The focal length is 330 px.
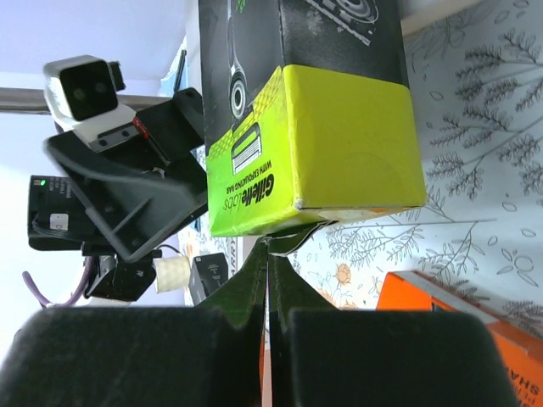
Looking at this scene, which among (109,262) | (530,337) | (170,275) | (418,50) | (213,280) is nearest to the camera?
(530,337)

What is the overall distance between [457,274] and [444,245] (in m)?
0.019

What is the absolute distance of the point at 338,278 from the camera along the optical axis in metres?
0.305

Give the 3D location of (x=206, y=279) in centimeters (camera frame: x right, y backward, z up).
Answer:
(-10.8, -55.3, -12.0)

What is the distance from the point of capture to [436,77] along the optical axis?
0.198 m

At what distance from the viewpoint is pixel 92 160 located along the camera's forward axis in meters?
0.218

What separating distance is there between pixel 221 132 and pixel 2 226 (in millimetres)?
935

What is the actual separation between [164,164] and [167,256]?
2.293 feet

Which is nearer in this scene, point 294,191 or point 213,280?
point 294,191

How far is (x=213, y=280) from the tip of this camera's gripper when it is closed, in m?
0.428

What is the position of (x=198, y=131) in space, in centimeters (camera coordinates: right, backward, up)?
(-6.4, -29.2, 6.6)

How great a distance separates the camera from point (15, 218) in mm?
836

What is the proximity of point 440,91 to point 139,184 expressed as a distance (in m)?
0.192

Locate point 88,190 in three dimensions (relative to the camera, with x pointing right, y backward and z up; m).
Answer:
(-0.124, -0.224, 0.011)

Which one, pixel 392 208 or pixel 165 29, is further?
pixel 165 29

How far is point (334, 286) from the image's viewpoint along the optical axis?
31.0 centimetres

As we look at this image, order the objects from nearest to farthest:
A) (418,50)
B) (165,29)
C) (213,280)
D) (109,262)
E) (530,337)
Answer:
1. (530,337)
2. (418,50)
3. (109,262)
4. (213,280)
5. (165,29)

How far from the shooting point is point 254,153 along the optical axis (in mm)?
123

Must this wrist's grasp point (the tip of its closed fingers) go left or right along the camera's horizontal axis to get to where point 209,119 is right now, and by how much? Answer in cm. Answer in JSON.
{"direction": "left", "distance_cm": 3.2}

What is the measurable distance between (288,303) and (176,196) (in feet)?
0.423

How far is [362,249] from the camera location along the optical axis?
272 mm

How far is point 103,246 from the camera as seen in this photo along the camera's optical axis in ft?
1.126

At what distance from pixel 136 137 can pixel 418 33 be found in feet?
0.713

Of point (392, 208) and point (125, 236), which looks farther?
point (125, 236)

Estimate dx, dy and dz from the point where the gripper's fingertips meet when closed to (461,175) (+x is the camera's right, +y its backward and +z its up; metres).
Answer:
(0.111, -0.041, 0.037)

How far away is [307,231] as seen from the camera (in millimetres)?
132

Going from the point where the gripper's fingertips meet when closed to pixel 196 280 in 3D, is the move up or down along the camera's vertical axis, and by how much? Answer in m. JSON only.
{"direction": "down", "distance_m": 0.107}
